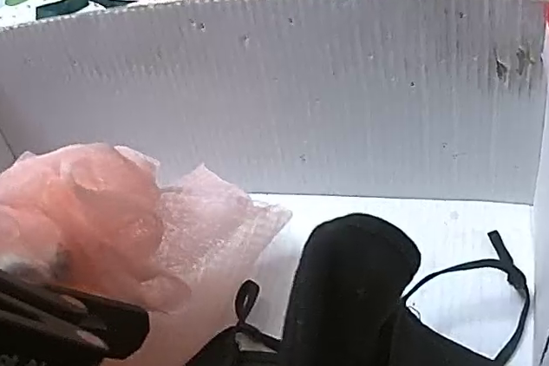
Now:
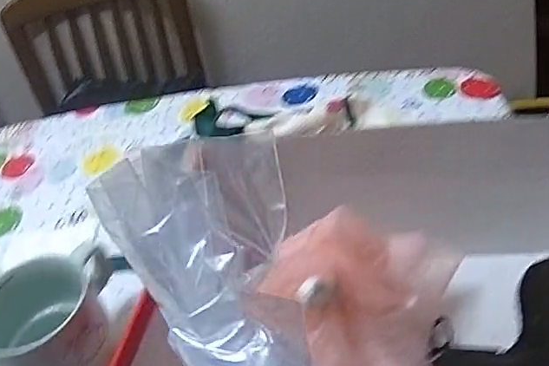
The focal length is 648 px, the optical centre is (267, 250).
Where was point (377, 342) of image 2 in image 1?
hidden
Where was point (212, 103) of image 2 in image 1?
out of view
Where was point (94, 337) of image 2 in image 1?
out of view
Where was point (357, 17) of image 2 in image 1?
out of view
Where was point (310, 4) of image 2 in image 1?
out of view
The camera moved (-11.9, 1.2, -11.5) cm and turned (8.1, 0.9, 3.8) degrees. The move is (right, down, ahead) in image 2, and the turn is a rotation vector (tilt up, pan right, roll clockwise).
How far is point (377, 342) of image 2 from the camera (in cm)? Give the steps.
Same point in image 1: hidden, so can't triangulate
Estimated depth ≈ 31.5 cm
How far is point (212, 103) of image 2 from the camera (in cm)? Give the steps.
Same point in image 1: out of view, so can't triangulate
Estimated depth ≈ 62.2 cm
